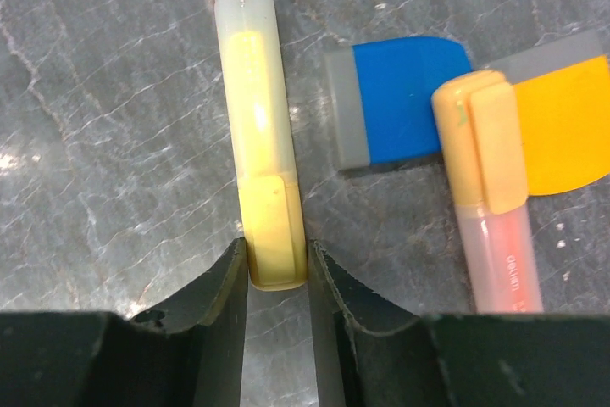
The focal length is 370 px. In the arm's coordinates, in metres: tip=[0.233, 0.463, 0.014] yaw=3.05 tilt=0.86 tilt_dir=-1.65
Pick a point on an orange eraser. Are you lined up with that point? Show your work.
Orange eraser: pixel (573, 127)
Spot straight below the gripper: (278, 246)
Offset right in the picture ≈ 0.102 m
Offset up in the picture ≈ 0.045 m
Picture right, in the arm's axes = (cos(yaw), sin(yaw)) = (cos(3.05), sin(3.05)) = (-0.996, 0.091)
Picture up, in the arm's axes = (-sin(yaw), cos(yaw)) = (-0.091, -0.996)
Move = offset right · picture right + offset up · picture up = 0.102 · (-0.996, 0.091) + 0.045 · (-0.091, -0.996) = (-0.106, -0.036) m
New position = tip + move = (0.233, 0.463) + (-0.106, -0.036) = (0.127, 0.427) m
Distance to move = √((-0.106)² + (-0.036)²) = 0.112 m
Lined up (within 0.02 m)? 0.112 ≥ 0.02, so no
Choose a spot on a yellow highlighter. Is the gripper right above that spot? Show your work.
Yellow highlighter: pixel (257, 127)
Spot straight below the gripper: (278, 246)
Offset right in the picture ≈ -0.007 m
Offset up in the picture ≈ 0.047 m
Picture right, in the arm's axes = (cos(yaw), sin(yaw)) = (cos(3.05), sin(3.05)) = (-0.996, 0.091)
Picture up, in the arm's axes = (-sin(yaw), cos(yaw)) = (-0.091, -0.996)
Move = offset right · picture right + offset up · picture up = -0.007 · (-0.996, 0.091) + 0.047 · (-0.091, -0.996) = (0.003, -0.047) m
New position = tip + move = (0.233, 0.463) + (0.003, -0.047) = (0.236, 0.416) m
Distance to move = √(0.003² + (-0.047)²) = 0.047 m
Lined up (within 0.02 m)? 0.047 ≥ 0.02, so no
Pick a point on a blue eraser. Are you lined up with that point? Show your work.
Blue eraser: pixel (401, 97)
Spot straight below the gripper: (278, 246)
Offset right in the picture ≈ 0.043 m
Offset up in the picture ≈ 0.055 m
Picture right, in the arm's axes = (cos(yaw), sin(yaw)) = (cos(3.05), sin(3.05)) = (-0.996, 0.091)
Picture up, in the arm's axes = (-sin(yaw), cos(yaw)) = (-0.091, -0.996)
Move = offset right · picture right + offset up · picture up = 0.043 · (-0.996, 0.091) + 0.055 · (-0.091, -0.996) = (-0.048, -0.051) m
New position = tip + move = (0.233, 0.463) + (-0.048, -0.051) = (0.185, 0.412) m
Distance to move = √((-0.048)² + (-0.051)²) = 0.070 m
Lined up (within 0.02 m)? 0.070 ≥ 0.02, so no
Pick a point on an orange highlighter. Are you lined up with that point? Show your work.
Orange highlighter: pixel (489, 186)
Spot straight below the gripper: (278, 246)
Offset right in the picture ≈ 0.068 m
Offset up in the picture ≈ 0.023 m
Picture right, in the arm's axes = (cos(yaw), sin(yaw)) = (cos(3.05), sin(3.05)) = (-0.996, 0.091)
Picture up, in the arm's axes = (-sin(yaw), cos(yaw)) = (-0.091, -0.996)
Move = offset right · picture right + offset up · picture up = 0.068 · (-0.996, 0.091) + 0.023 · (-0.091, -0.996) = (-0.070, -0.017) m
New position = tip + move = (0.233, 0.463) + (-0.070, -0.017) = (0.163, 0.446) m
Distance to move = √((-0.070)² + (-0.017)²) = 0.072 m
Lined up (within 0.02 m)? 0.072 ≥ 0.02, so no
